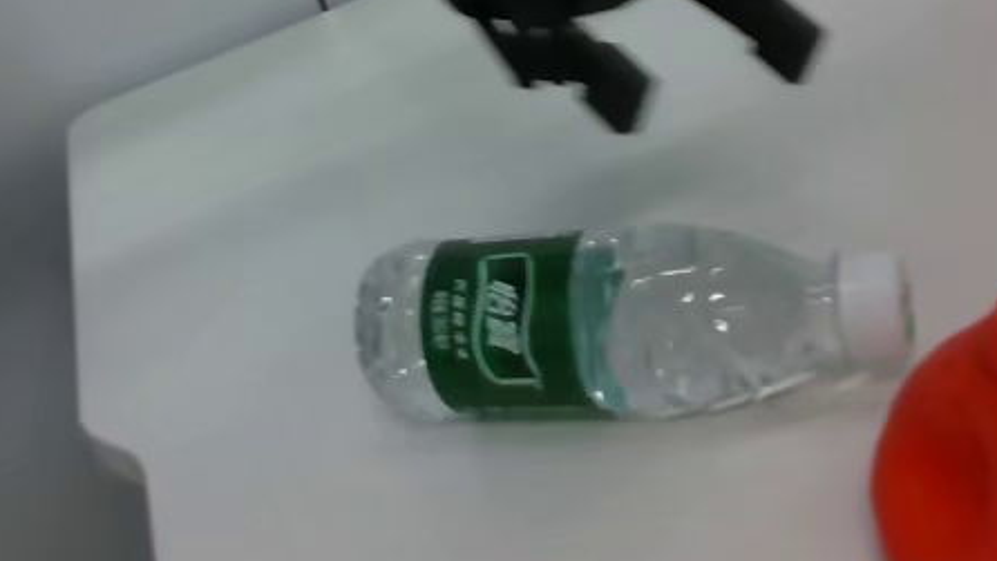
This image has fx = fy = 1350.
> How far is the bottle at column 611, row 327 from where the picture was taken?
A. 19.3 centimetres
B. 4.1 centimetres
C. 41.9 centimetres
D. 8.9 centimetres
C
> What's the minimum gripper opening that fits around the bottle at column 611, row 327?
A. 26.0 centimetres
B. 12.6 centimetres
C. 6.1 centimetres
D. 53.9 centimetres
C
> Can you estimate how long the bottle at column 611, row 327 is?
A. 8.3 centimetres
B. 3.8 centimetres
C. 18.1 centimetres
C
